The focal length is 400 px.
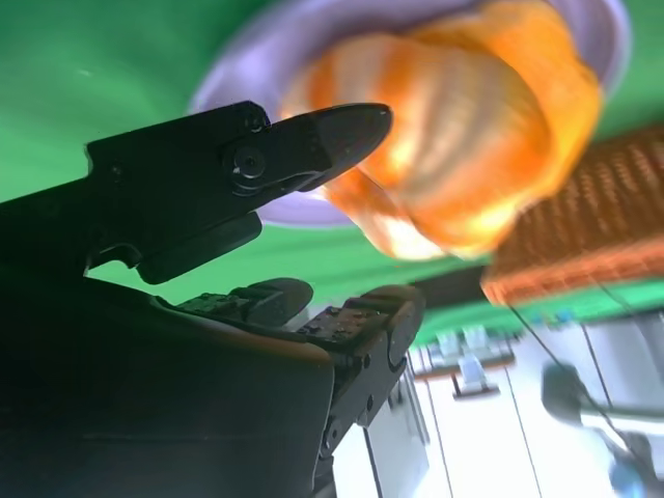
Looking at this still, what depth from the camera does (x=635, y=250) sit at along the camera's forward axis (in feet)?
0.776

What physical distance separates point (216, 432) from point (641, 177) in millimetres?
297

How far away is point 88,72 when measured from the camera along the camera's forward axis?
0.147 meters

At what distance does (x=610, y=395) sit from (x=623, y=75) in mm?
1775

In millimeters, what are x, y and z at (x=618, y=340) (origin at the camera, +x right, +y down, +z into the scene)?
(1120, 370, 1586)

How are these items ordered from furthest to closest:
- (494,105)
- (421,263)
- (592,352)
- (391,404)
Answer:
(592,352) > (391,404) > (421,263) > (494,105)

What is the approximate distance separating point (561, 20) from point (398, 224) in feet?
0.356

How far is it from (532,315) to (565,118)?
2.463ft

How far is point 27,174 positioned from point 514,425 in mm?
1968

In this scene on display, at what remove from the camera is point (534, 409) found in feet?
5.615

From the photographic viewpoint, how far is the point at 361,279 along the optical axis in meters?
0.550

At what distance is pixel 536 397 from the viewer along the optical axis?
171.6 centimetres

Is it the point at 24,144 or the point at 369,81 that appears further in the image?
the point at 24,144

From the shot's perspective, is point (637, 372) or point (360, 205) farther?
point (637, 372)

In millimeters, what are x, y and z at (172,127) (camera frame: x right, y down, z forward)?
(-41, -30, 99)

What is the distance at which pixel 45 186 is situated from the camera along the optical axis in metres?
0.210

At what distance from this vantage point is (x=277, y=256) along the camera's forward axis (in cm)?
38.9

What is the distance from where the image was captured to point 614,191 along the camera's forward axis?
261mm

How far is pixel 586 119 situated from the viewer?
16.4cm

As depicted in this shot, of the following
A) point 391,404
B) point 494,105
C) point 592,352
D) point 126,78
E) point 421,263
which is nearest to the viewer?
point 494,105

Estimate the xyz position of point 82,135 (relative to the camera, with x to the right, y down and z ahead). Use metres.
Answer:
(-0.113, -0.050, 0.178)

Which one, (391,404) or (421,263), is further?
(391,404)

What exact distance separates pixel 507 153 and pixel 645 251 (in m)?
0.169
